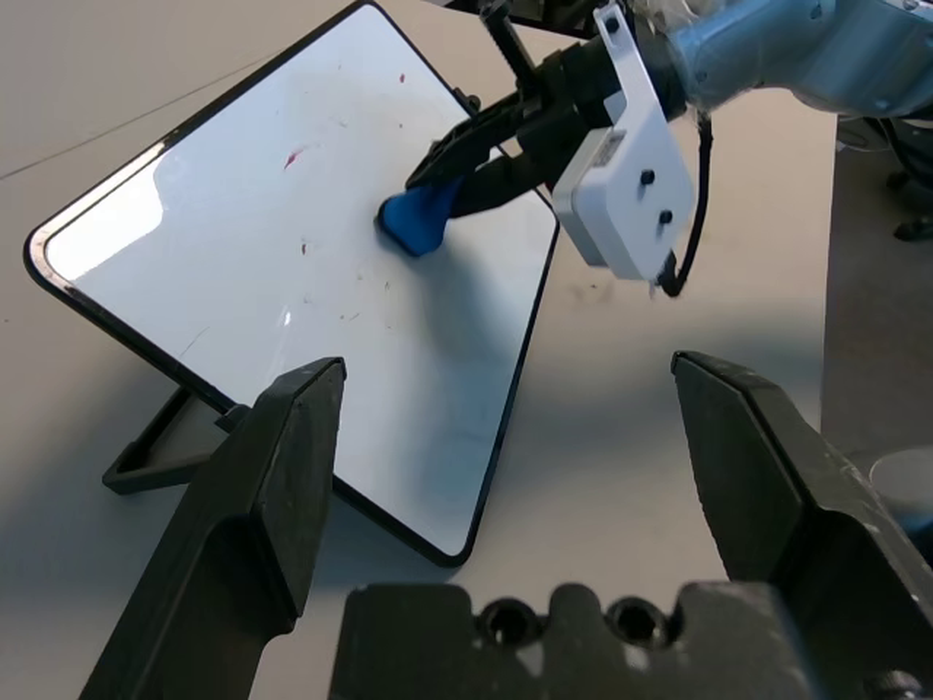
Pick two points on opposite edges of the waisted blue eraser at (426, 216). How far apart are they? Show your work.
Physical size ≈ 3.3 cm
Opposite edges: (415, 189), (438, 246)
Apparent size = √((438 − 415)² + (246 − 189)²) = 61 px
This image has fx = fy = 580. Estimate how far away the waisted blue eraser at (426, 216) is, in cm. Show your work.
Distance = focal length × physical size / apparent size = 580 × 3.3 / 61 = 31.4 cm
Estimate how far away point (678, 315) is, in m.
0.40
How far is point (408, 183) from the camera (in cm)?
31.6
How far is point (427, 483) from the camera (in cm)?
26.3
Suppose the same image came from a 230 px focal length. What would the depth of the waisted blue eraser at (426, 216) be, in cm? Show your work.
Distance = focal length × physical size / apparent size = 230 × 3.3 / 61 = 12.4 cm
